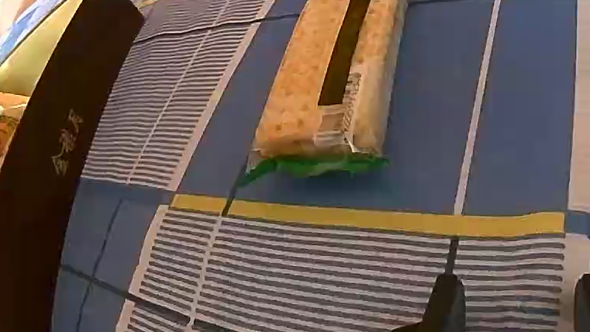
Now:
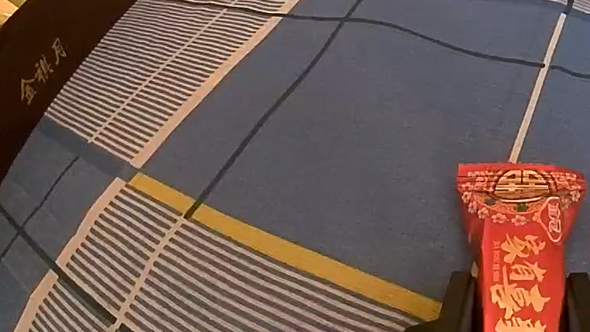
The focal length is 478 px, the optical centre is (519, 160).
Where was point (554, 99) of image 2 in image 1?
[511, 21]
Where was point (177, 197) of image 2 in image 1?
[212, 201]
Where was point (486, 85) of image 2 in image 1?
[448, 27]
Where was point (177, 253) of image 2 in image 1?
[224, 246]
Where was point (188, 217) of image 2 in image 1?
[225, 214]
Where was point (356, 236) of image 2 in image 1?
[362, 187]
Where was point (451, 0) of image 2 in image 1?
out of view
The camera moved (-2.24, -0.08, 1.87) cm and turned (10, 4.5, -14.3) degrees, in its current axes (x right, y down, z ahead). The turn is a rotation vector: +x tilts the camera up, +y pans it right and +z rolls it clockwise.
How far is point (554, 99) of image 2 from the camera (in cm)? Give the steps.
Same point in image 1: (511, 21)
Lens distortion: small
Corrected for the turn = (511, 21) rotated by (-10, -4.5, 14.3) degrees = (498, 105)
Parallax in x = 498 - 554 = -56 px
Pixels from centre = 498 - 519 = -21 px
Depth = (focal length · move right - pixels from centre · move ahead) / parallax = (478 · (-2.24) - (-21) · 1.87) / (-56) = (-1070.72 - (-39.27)) / (-56) = -1031.45 / (-56) = 18.4 cm
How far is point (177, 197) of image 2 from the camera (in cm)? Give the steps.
Same point in image 1: (212, 201)
Lens distortion: too large to triangulate
Estimated depth ≈ 13.2 cm
